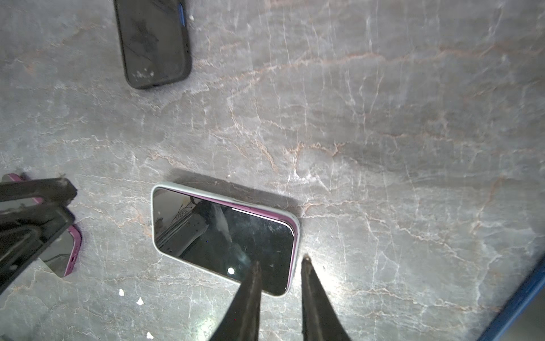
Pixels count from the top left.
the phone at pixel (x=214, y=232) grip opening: 7.6cm
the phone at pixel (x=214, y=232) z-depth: 18.2cm
